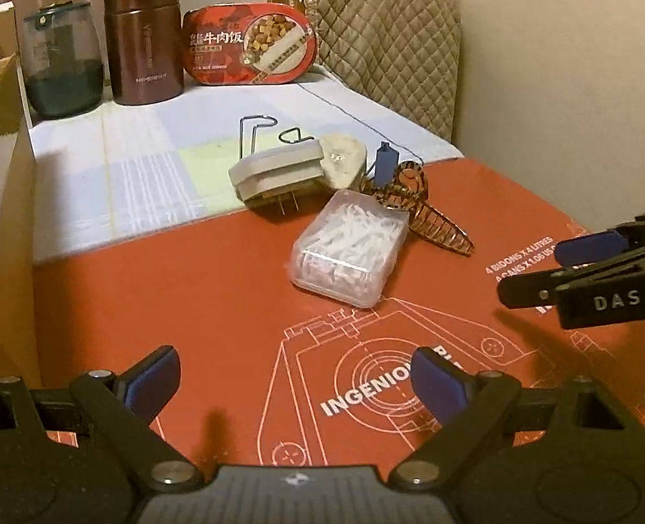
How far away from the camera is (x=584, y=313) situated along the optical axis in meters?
0.157

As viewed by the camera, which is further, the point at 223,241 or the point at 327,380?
the point at 223,241

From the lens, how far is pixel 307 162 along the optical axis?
0.309m

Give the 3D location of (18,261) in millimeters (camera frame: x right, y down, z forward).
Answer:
(-188, 1, 210)

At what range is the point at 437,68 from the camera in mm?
838

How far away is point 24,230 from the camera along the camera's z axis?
24.8 cm

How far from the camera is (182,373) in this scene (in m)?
0.205

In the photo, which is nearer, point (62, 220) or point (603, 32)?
point (62, 220)

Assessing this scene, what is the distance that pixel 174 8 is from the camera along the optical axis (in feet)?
1.576

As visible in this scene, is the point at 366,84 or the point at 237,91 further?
the point at 366,84

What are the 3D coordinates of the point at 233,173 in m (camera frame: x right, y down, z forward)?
(-0.069, -0.069, 0.318)

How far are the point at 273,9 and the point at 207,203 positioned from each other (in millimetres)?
399

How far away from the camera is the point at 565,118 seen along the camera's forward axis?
74.9cm

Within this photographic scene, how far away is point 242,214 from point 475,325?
193 mm

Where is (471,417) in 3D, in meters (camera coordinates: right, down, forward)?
(0.031, 0.032, 0.079)

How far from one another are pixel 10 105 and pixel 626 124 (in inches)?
37.34

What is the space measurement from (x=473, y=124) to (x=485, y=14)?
284mm

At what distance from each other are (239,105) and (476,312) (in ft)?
1.362

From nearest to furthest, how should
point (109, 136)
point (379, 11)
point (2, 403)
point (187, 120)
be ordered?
1. point (2, 403)
2. point (109, 136)
3. point (187, 120)
4. point (379, 11)

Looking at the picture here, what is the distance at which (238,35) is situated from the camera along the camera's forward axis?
22.00 inches

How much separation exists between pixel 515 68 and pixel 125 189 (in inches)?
33.79

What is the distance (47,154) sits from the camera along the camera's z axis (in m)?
0.399

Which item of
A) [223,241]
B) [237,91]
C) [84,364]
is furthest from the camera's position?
[237,91]
